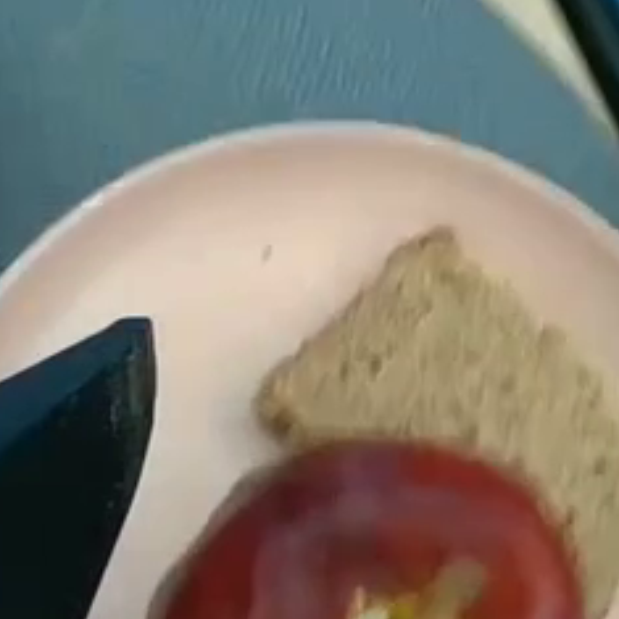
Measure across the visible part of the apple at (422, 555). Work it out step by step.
Real size ~ 6.0 cm
Edge pixels: (188, 555), (570, 555)
Apparent size = 570 - 188 = 382 px
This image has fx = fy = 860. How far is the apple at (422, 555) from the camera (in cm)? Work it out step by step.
Distance from the camera = focal length * real size / apparent size = 860 * 6.0 / 382 = 13.5 cm
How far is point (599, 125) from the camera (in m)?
0.29
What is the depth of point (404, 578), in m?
0.12
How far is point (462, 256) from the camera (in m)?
0.24
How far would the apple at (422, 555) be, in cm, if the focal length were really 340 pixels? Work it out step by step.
Distance from the camera = focal length * real size / apparent size = 340 * 6.0 / 382 = 5.3 cm
